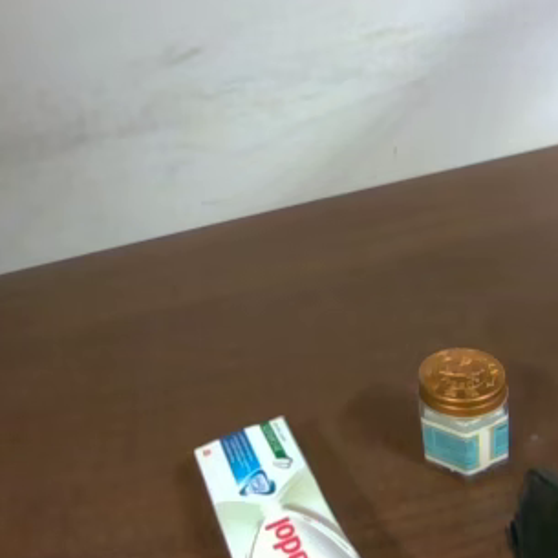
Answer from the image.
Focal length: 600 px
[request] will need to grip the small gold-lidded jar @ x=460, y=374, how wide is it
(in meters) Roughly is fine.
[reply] 0.04 m or so.
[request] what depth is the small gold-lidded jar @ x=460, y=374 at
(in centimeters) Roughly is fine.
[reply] 28 cm.
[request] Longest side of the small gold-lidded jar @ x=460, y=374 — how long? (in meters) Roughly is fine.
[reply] 0.06 m or so.
